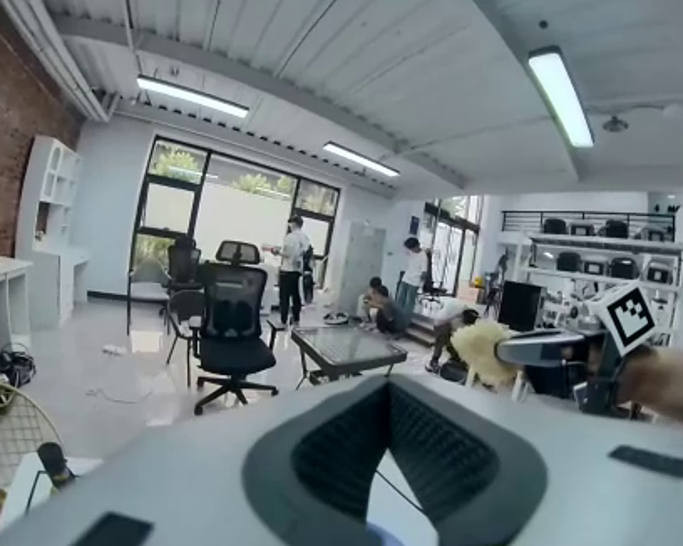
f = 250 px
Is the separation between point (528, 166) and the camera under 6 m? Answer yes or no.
yes

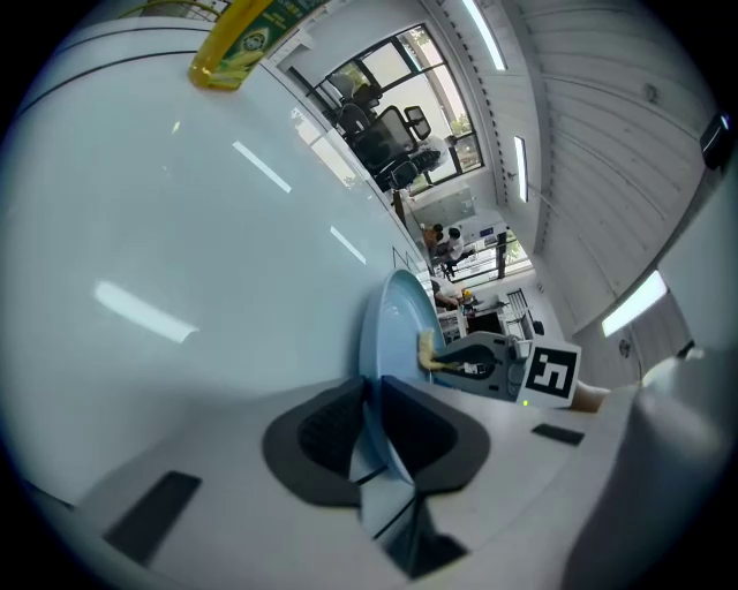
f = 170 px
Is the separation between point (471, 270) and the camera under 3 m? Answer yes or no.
no

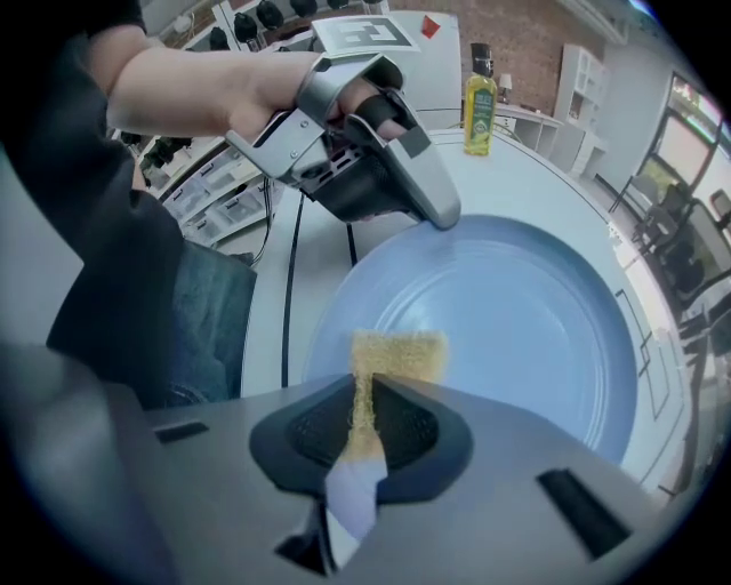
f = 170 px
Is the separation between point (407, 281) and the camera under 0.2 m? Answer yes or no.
yes

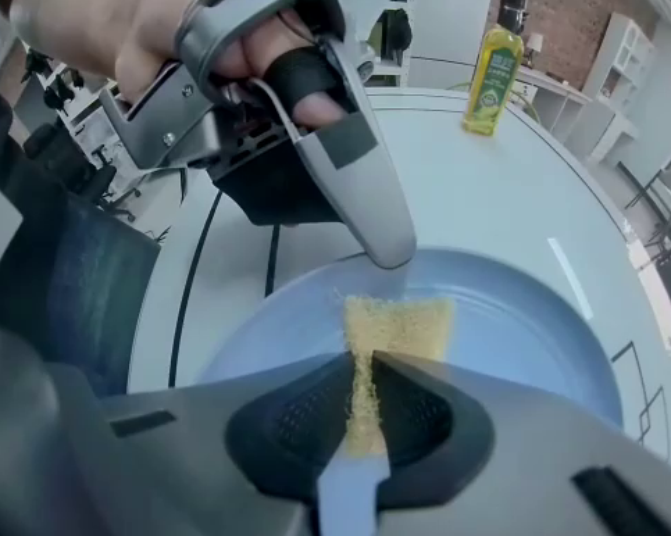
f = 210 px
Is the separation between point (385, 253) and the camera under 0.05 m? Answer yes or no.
no

